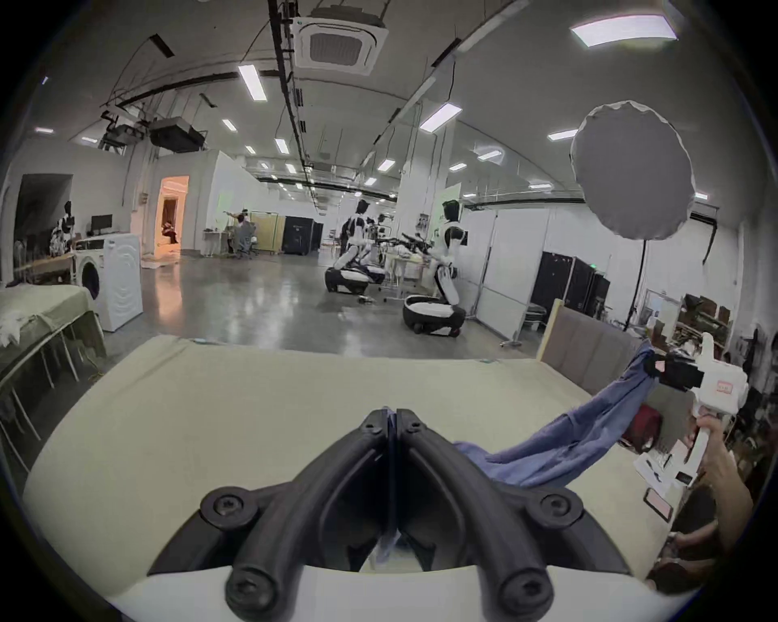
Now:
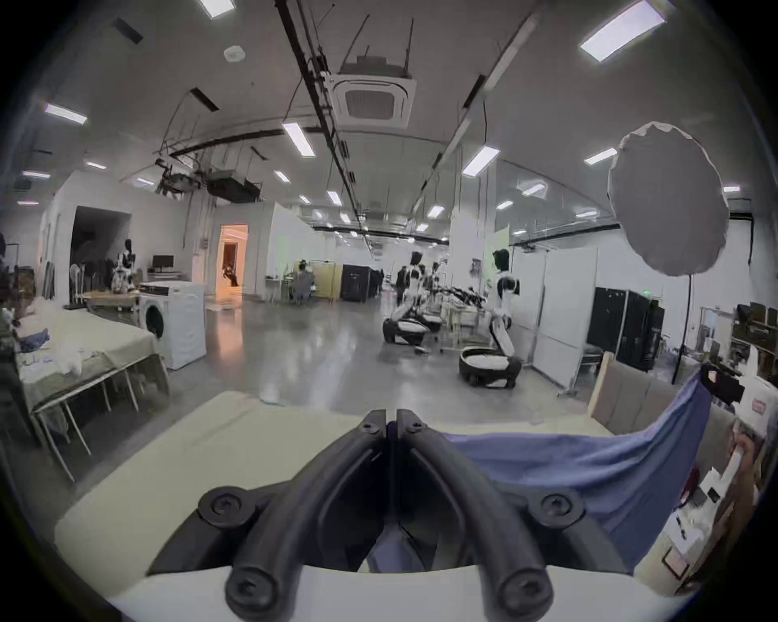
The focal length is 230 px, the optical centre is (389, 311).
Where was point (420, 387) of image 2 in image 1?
[363, 335]
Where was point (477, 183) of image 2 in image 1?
[432, 140]
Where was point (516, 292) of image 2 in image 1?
[463, 242]
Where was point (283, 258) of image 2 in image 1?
[224, 211]
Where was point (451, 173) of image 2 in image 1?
[407, 128]
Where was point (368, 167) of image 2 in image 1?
[321, 116]
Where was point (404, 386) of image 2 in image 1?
[347, 334]
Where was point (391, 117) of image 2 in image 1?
[354, 64]
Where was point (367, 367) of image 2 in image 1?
[309, 317]
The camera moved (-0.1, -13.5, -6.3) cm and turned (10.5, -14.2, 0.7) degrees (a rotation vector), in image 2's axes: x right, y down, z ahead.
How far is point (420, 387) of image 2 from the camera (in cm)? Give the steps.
In image 1: (363, 335)
Lens distortion: small
Without the rotation = (363, 335) rotated by (-10.5, 14.2, -0.7) degrees = (421, 379)
Parallax in y = 379 - 387 = -8 px, too small to triangulate
Depth: about 232.8 cm
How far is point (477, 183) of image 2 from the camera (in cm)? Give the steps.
In image 1: (432, 140)
Lens distortion: too large to triangulate
Depth: about 534.7 cm
